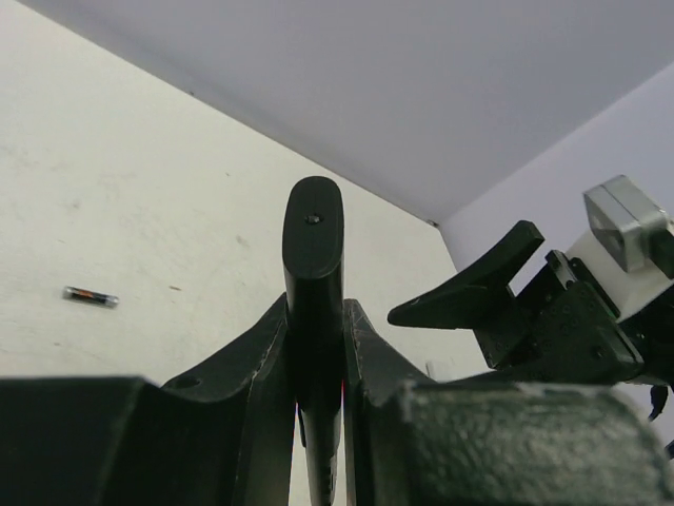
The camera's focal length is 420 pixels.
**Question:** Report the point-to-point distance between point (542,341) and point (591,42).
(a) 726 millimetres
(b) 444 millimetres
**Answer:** (a) 726 millimetres

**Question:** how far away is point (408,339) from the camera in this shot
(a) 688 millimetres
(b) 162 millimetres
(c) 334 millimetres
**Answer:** (a) 688 millimetres

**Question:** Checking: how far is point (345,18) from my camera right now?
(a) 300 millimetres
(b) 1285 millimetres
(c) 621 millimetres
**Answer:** (c) 621 millimetres

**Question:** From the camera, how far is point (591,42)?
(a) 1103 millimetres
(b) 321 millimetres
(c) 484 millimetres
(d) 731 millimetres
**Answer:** (d) 731 millimetres

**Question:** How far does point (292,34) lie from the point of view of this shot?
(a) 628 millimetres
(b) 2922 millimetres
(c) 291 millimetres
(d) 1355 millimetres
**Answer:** (a) 628 millimetres

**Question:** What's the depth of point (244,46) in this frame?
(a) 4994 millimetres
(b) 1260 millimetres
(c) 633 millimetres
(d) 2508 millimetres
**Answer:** (c) 633 millimetres

